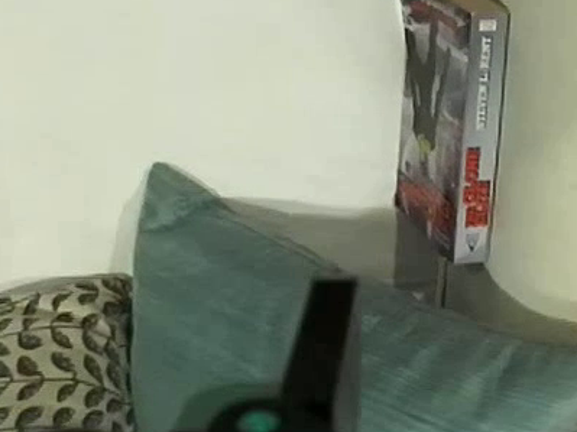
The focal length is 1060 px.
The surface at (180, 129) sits 0.780 m from the camera.
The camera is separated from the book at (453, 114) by 0.682 m.
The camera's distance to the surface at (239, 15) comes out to 0.745 m.
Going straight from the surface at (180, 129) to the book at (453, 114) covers 0.208 m.
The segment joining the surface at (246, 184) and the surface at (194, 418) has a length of 0.180 m.
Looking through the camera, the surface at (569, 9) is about 0.591 m away.
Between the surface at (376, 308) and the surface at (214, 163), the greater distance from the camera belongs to the surface at (214, 163).
